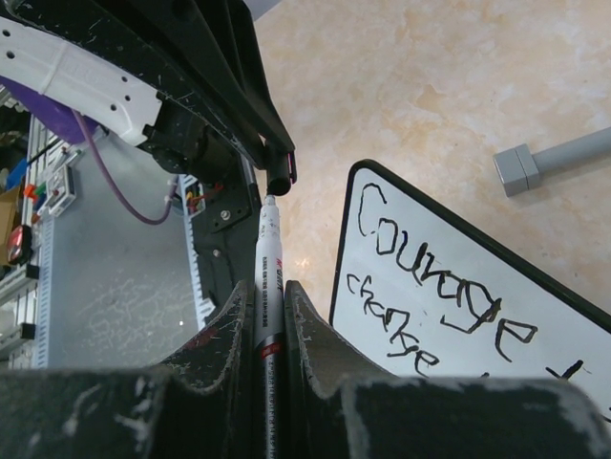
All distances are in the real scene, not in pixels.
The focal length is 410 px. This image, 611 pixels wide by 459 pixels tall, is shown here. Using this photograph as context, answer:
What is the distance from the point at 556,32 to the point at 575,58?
3.9 centimetres

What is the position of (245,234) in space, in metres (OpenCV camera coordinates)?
(-0.080, 0.007, 0.548)

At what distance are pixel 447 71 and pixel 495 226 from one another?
0.637 ft

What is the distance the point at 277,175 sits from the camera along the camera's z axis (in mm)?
188

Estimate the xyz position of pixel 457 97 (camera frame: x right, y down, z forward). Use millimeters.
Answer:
(167, -145, 462)

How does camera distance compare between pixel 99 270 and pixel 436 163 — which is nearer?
pixel 436 163

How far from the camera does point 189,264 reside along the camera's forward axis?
582 mm

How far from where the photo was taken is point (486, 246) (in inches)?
8.93

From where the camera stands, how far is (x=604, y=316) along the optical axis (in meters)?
0.19

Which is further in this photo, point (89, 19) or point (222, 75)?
point (222, 75)

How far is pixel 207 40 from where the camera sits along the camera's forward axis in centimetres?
16.0

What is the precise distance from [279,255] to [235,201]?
1.409 feet

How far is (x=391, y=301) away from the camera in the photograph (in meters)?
0.32

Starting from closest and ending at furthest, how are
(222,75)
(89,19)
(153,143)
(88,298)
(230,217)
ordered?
1. (89,19)
2. (222,75)
3. (153,143)
4. (230,217)
5. (88,298)

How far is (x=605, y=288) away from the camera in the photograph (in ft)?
1.13

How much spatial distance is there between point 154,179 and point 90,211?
0.17m

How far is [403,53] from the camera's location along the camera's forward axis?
1.695 ft

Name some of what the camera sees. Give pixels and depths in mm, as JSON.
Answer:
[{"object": "cap", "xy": [281, 173], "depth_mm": 190}, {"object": "whiteboard", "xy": [505, 365], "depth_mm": 246}, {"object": "grey bar", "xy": [590, 143], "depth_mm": 362}, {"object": "white marker", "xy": [268, 278], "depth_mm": 138}]
